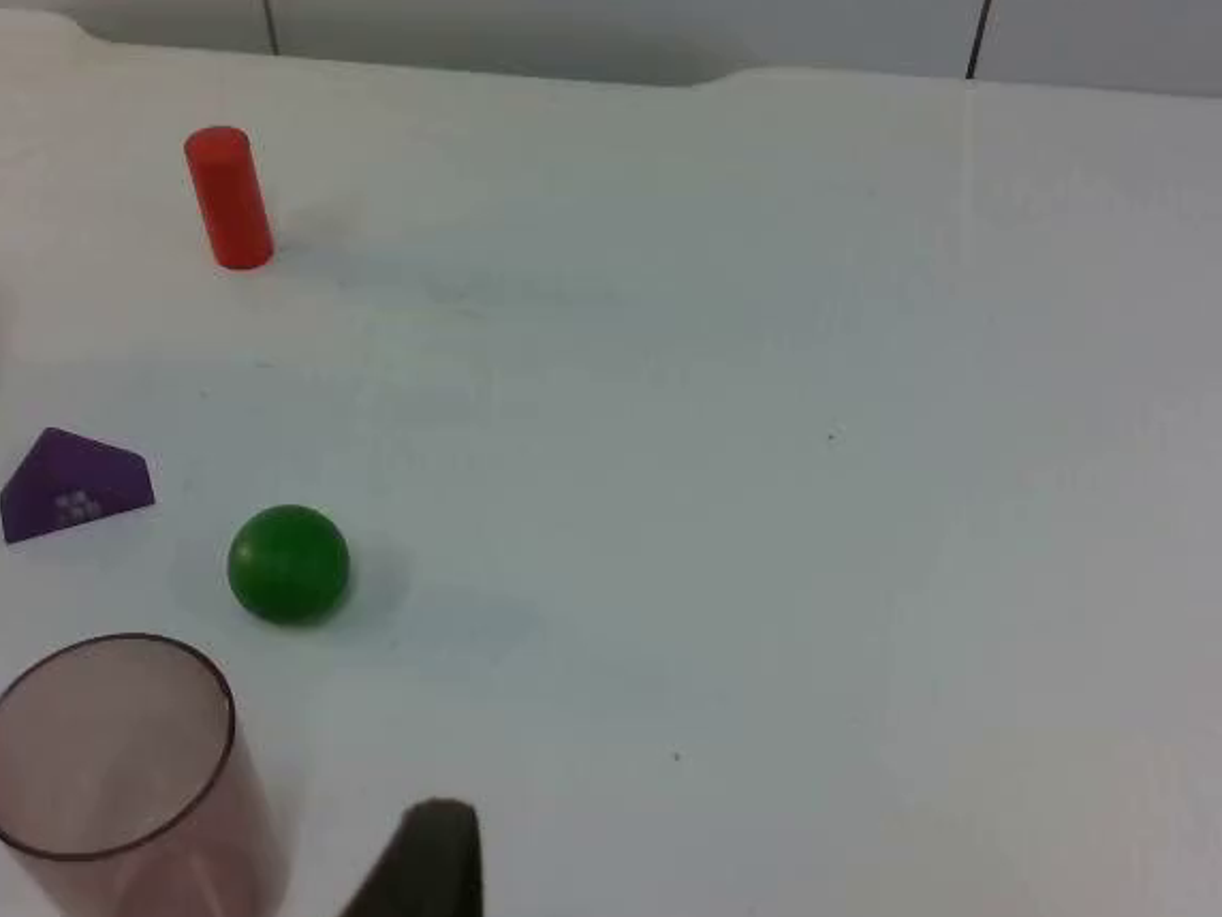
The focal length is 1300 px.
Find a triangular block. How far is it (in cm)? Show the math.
Location: (75, 484)
Edge pixels: (55, 428), (82, 524)
Size in the image = sqrt((82 - 55)^2 + (524 - 428)^2) = 100 px
Physical size ≈ 4.0 cm
Distance = focal length * physical size / size in the image = 1300 * 4.0 / 100 = 52.0 cm
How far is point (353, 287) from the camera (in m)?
0.625
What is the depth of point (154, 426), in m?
0.564
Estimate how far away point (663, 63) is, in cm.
76.8
